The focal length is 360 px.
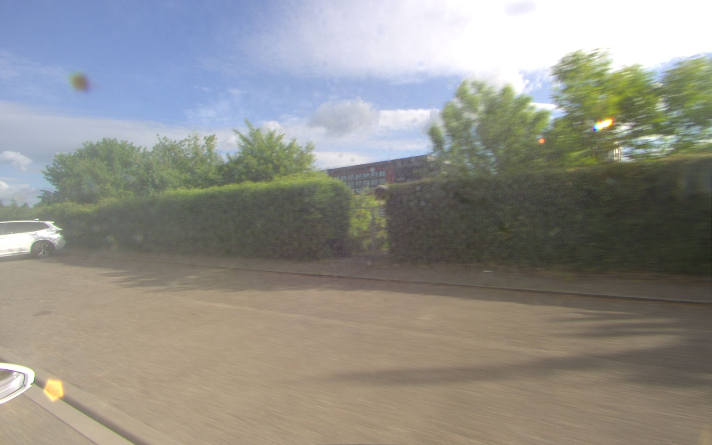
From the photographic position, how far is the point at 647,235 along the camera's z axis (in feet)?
22.1

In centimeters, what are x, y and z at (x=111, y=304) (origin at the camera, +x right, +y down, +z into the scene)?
(-466, 138, 692)

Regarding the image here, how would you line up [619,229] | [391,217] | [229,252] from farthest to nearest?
[229,252] > [391,217] > [619,229]

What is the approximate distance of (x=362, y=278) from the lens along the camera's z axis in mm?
8040

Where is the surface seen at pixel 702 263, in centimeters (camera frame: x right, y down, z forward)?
(596, 57, 628)

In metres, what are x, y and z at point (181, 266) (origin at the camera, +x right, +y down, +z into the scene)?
(-5.60, 1.14, 11.68)

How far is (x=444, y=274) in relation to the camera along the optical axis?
8074 mm

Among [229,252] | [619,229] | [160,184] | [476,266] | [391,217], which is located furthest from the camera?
[160,184]

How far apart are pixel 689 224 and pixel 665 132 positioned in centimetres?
225

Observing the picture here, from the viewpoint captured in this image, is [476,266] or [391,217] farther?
[391,217]

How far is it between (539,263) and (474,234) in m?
1.47

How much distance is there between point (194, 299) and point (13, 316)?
2.92 meters

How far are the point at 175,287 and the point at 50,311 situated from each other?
7.24 feet

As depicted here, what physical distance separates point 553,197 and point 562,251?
1090 mm

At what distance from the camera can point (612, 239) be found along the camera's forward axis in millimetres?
6927

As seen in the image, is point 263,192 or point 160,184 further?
point 160,184

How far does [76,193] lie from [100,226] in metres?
17.4

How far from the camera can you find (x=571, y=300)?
5.74 m

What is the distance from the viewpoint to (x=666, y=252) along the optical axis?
6.54 meters

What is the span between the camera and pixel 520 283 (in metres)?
6.84

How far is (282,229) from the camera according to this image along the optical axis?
35.9 feet

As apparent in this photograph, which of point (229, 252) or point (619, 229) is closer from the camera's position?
point (619, 229)

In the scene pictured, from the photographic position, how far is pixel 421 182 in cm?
910
